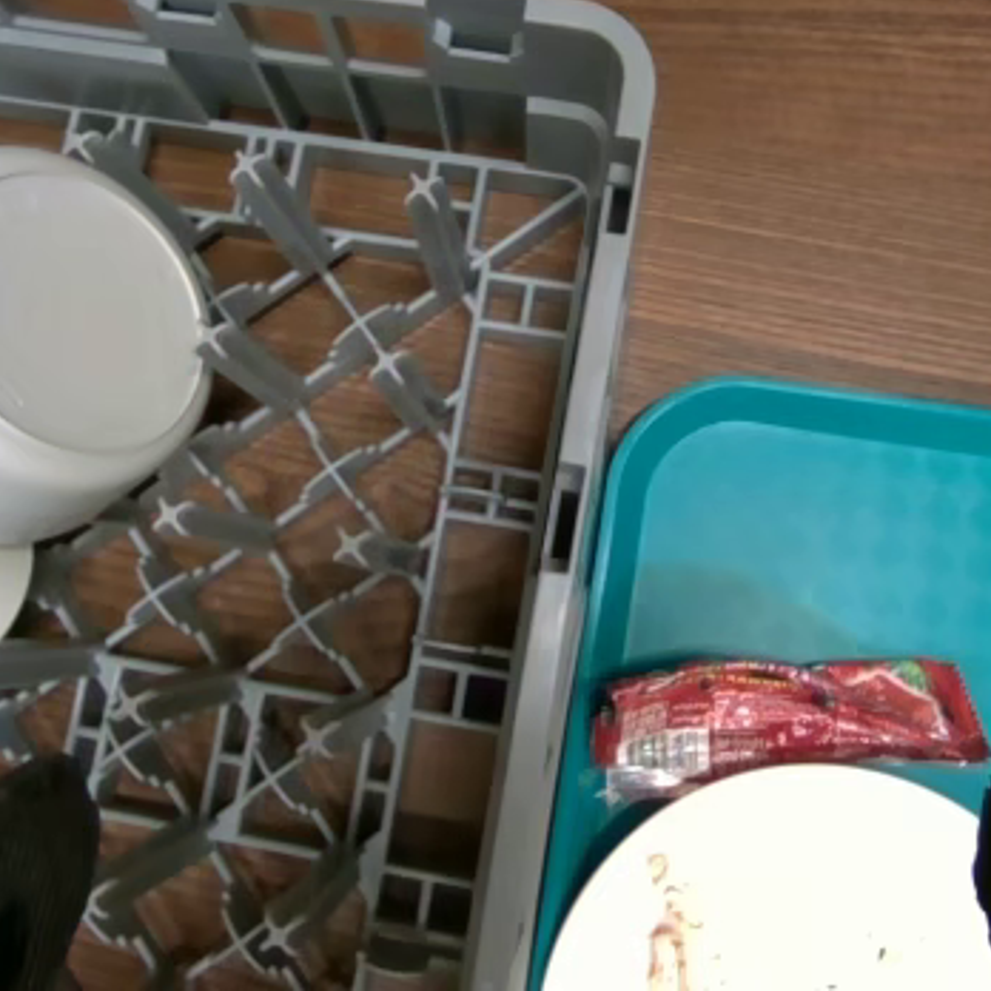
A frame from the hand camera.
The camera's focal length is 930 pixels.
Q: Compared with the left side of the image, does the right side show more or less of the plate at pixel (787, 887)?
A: more
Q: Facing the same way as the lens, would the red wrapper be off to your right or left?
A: right
